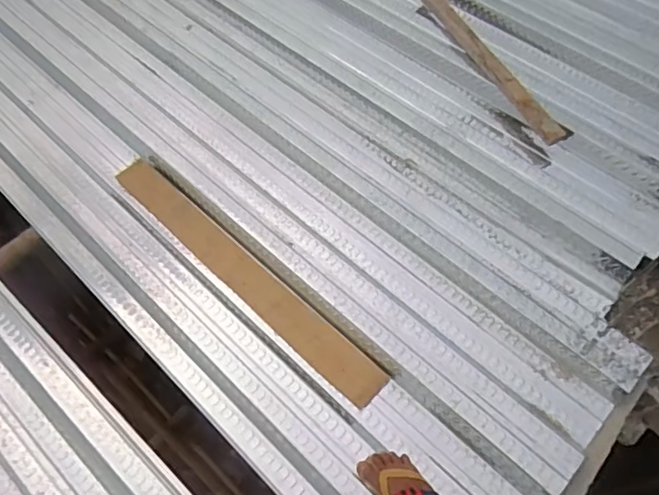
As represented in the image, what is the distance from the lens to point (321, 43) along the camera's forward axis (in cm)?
207.2

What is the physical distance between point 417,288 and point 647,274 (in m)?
0.619

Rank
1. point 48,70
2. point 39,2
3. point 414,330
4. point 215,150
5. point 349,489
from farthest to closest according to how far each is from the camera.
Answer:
1. point 39,2
2. point 48,70
3. point 215,150
4. point 414,330
5. point 349,489

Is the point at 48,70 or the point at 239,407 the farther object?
the point at 48,70

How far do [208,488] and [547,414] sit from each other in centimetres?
165.7

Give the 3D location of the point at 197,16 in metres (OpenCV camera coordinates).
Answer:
(-0.529, -0.923, 2.156)

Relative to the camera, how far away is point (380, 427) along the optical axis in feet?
4.385

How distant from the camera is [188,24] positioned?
212.4cm

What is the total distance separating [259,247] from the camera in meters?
1.569

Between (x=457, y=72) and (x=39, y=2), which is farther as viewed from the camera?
(x=39, y=2)

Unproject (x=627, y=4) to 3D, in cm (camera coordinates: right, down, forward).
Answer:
(121.6, -99.2, 220.1)

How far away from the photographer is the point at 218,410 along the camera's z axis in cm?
134.2

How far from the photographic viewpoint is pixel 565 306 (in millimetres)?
1433

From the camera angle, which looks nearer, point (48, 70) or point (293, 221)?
point (293, 221)

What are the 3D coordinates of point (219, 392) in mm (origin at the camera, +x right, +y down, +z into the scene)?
(-280, 368, 1371)

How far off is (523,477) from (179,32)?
75.49 inches

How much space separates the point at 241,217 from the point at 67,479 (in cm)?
80.1

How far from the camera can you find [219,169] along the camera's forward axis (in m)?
1.693

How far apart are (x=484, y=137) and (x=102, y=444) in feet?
4.670

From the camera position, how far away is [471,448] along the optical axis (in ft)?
4.241

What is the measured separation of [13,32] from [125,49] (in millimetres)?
495

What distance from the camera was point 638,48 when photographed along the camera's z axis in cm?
199.0

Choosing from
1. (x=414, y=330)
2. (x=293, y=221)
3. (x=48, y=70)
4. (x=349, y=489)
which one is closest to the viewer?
(x=349, y=489)
